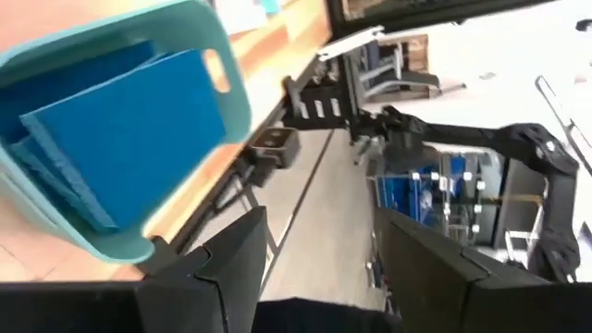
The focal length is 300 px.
Between the point at [568, 196] and the blue sponge at [121, 130], the one that comes first in depth is the blue sponge at [121, 130].
Looking through the camera, the point at [207, 79] is about 0.211m away.
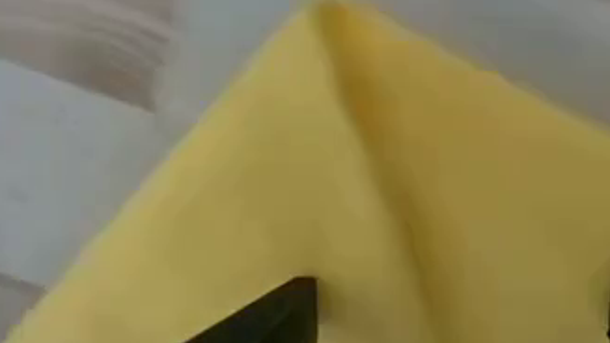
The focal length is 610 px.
Looking through the camera, the yellow cloth at [428, 235] is about 0.109m away.
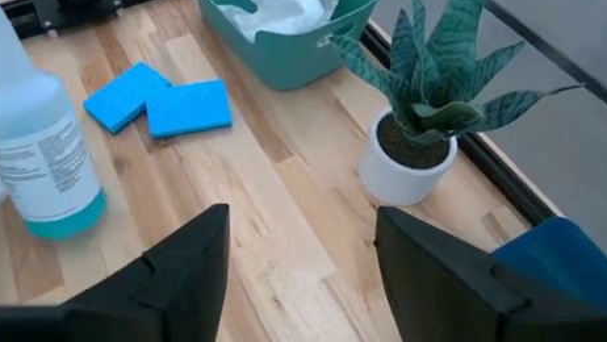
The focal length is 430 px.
Looking through the camera, the big green tub at [297, 41] is about 0.497m away.
